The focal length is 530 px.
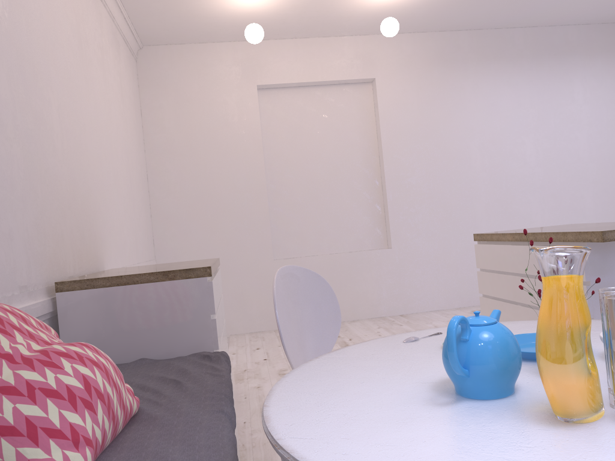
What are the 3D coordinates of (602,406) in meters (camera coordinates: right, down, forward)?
(0.45, 0.27, 0.81)

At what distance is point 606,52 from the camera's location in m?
5.87

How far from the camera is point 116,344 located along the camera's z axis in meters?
2.28

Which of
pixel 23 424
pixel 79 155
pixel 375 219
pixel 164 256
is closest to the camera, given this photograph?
pixel 23 424

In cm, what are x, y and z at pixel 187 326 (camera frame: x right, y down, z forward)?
(-52, 42, 232)

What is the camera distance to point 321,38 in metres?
5.46

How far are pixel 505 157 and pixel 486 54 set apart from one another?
112 centimetres

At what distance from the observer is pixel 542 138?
18.9 ft

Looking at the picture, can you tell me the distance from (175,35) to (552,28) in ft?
13.1

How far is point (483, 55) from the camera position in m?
5.69

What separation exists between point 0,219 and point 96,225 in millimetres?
1303

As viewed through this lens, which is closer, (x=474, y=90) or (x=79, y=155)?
(x=79, y=155)

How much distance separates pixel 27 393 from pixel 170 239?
4.28m

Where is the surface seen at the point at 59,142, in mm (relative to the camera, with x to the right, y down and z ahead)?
(-1225, -435, 2633)

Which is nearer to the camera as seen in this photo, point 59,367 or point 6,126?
point 59,367

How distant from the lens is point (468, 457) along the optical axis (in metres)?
0.71

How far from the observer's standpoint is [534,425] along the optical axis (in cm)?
80

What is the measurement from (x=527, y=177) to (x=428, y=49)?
5.68ft

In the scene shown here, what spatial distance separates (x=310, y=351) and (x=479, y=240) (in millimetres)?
1710

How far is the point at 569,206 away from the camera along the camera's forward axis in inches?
228

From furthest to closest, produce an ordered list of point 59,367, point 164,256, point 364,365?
point 164,256, point 364,365, point 59,367

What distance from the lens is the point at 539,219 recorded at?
5.74 m

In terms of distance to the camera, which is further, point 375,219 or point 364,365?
point 375,219
